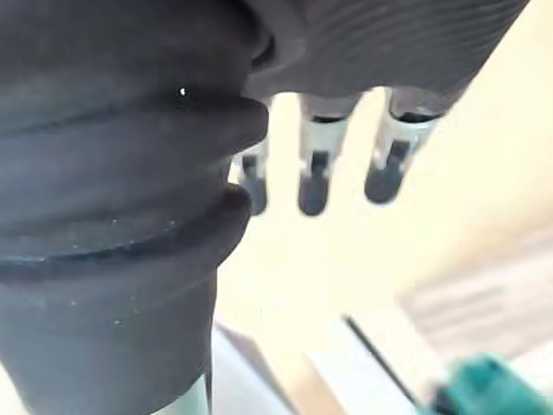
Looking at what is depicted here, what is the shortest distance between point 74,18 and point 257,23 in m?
0.02

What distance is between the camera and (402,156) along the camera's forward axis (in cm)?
13.5

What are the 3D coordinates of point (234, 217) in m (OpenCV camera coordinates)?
(-0.007, 0.002, 0.064)

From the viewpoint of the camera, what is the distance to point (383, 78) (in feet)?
0.27

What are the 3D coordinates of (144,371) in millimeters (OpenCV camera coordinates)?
(-22, 27, 68)

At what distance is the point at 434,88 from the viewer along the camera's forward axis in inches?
3.34

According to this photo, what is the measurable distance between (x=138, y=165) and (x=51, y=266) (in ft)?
0.07

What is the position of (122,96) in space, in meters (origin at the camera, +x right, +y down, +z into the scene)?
(-0.016, -0.011, 0.042)

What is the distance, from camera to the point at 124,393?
70 millimetres

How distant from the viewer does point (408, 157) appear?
5.47 inches

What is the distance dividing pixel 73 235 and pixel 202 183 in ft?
0.06

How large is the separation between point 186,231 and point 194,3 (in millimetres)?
28

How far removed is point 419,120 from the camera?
0.379 feet

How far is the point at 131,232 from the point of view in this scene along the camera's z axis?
52 millimetres

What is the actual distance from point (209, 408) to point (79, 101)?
80 mm

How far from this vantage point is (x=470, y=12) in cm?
6.2

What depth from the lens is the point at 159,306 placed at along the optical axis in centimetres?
6.0
